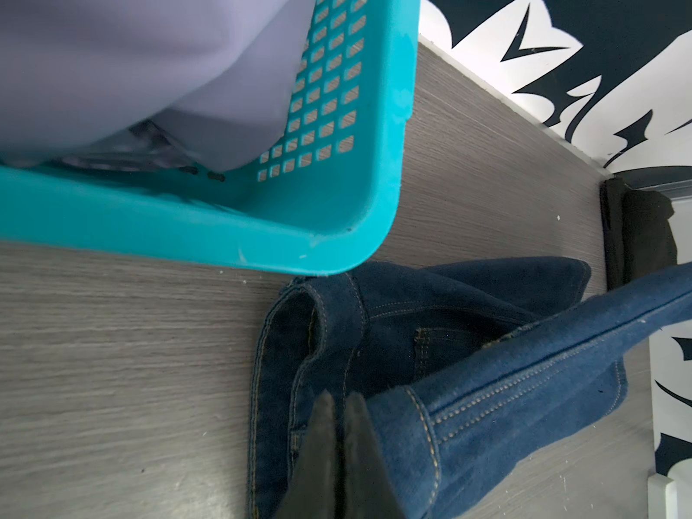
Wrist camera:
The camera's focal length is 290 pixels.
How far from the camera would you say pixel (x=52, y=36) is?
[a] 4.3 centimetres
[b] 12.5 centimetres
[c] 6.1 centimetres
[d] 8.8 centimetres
c
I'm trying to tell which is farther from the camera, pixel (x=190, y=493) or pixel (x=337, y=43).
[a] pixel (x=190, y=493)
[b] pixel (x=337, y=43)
a
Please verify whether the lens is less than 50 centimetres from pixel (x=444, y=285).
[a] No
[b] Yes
b
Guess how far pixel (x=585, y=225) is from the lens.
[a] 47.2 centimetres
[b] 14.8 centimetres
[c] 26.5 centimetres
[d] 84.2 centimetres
a
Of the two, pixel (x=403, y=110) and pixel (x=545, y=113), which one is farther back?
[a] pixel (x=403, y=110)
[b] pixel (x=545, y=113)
b
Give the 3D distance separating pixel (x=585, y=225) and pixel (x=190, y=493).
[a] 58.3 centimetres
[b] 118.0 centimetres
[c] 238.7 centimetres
a
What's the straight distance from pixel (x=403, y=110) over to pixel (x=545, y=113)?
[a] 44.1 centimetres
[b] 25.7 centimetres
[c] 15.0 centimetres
a
